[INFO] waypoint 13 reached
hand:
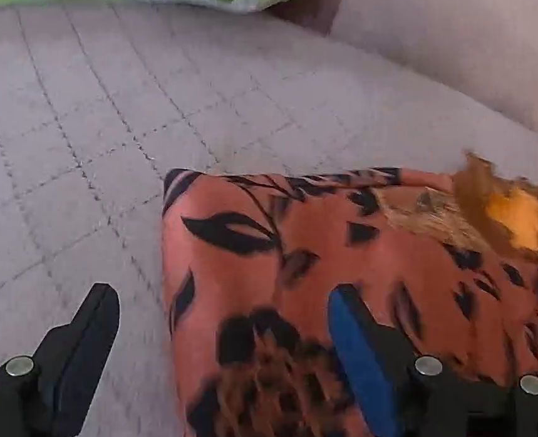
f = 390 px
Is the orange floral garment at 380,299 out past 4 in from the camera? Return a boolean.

True

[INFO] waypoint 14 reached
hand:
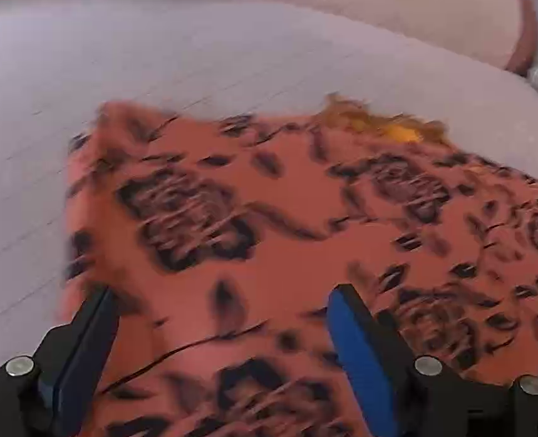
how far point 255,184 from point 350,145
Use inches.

Around 4.2 in.

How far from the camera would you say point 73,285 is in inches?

Around 6.2 in.

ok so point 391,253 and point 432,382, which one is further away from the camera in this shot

Point 391,253.

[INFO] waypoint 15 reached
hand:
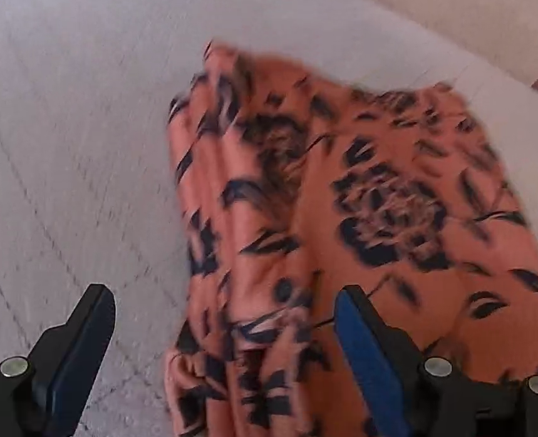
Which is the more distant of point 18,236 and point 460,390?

Point 18,236.

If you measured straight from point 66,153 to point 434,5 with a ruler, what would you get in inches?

Around 22.6 in.

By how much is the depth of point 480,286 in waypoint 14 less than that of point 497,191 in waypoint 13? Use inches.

1.6 in.

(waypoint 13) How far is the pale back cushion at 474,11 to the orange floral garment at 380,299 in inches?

Around 15.8 in.

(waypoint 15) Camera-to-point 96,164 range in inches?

Around 8.0 in.

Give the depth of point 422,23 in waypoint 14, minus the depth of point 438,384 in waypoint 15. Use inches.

22.7 in.

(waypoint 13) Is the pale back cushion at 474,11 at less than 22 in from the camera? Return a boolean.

True

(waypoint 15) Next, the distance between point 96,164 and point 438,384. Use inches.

Around 7.9 in.

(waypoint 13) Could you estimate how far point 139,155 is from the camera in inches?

Around 7.4 in.

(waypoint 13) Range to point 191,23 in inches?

Around 10.5 in.

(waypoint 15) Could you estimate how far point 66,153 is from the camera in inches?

Around 7.9 in.

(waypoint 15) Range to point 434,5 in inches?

Around 19.9 in.

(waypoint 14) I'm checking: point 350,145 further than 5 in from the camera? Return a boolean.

True

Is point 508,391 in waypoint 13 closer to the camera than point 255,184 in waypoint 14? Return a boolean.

True

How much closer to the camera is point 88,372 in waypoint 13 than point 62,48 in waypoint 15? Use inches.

6.0 in.

